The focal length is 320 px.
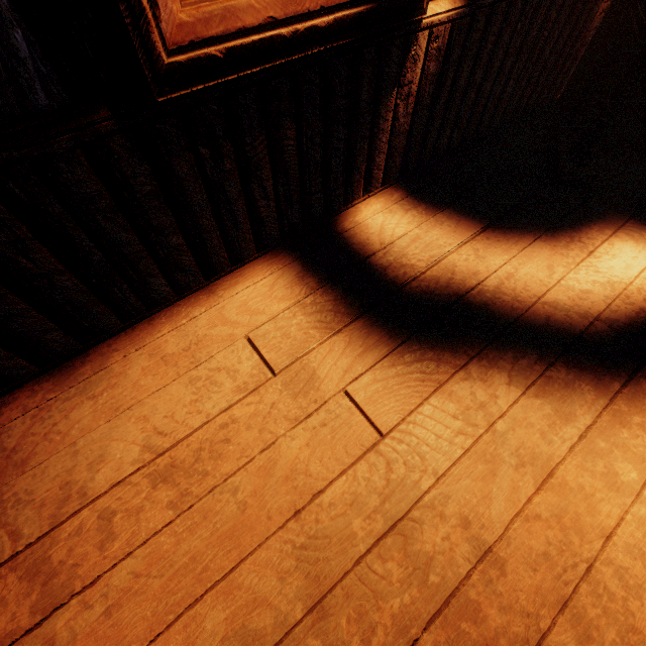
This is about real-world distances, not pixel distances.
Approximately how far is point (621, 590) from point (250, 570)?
120 cm

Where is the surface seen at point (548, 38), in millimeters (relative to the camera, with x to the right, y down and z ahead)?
(1483, -1868, 2123)

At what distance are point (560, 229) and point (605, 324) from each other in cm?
66

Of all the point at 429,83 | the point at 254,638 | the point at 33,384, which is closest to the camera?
the point at 254,638

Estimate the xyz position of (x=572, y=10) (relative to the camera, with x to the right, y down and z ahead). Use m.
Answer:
(1.61, -2.01, 2.08)

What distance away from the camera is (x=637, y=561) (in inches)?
42.4

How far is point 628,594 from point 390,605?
0.77m

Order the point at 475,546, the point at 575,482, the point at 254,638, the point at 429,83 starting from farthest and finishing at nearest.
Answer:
the point at 429,83 > the point at 575,482 > the point at 475,546 > the point at 254,638

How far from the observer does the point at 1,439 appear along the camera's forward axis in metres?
1.29

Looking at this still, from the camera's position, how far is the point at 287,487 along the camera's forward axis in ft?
3.92

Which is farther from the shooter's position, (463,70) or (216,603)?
(463,70)

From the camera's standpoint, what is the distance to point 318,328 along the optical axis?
1551mm

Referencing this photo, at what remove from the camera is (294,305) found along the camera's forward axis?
1.62 meters

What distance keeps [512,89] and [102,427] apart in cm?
317

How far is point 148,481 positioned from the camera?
1205mm

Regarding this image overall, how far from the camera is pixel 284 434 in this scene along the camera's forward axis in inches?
51.0

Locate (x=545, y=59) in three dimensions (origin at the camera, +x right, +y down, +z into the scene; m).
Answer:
(1.56, -1.85, 2.27)

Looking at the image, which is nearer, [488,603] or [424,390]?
[488,603]

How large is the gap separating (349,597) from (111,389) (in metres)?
1.22

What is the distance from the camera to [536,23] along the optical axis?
1.94 metres

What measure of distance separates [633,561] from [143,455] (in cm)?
176

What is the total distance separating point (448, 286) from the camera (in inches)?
66.6

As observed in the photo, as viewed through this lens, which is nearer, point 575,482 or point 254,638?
point 254,638
